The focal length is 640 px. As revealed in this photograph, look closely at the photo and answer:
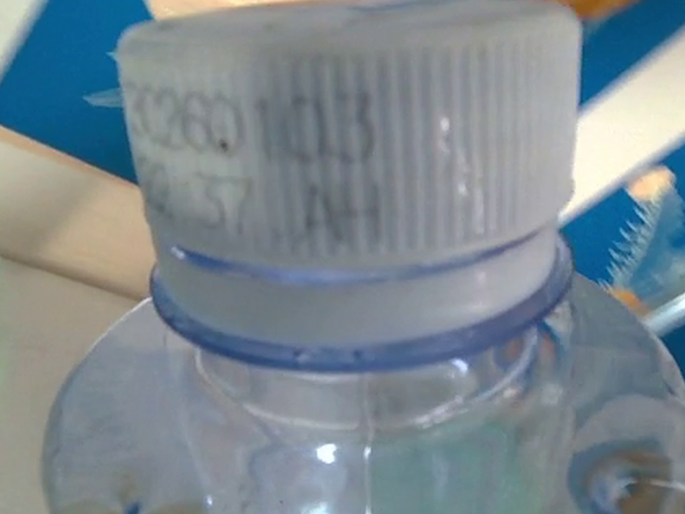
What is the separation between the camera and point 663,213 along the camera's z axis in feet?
2.442

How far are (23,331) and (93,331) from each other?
66 millimetres

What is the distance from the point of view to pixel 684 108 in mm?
617

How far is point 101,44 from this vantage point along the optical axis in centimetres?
47.6

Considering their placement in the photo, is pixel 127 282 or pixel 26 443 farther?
pixel 127 282

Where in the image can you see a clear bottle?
[368,428]

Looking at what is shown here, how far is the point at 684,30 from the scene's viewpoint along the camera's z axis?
0.547m

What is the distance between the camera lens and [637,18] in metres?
0.530

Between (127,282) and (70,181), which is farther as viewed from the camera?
(127,282)

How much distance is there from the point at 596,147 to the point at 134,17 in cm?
44.5

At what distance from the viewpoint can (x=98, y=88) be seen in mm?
504

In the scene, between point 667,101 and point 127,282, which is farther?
point 127,282

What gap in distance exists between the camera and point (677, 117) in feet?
2.053

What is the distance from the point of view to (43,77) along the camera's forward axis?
1.603ft

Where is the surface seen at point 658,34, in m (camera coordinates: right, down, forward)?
(0.274, -0.193, 0.547)

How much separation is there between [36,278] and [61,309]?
3.8 cm

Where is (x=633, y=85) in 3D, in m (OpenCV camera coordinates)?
(0.270, -0.159, 0.586)

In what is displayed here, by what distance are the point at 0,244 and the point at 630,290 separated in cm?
76.5
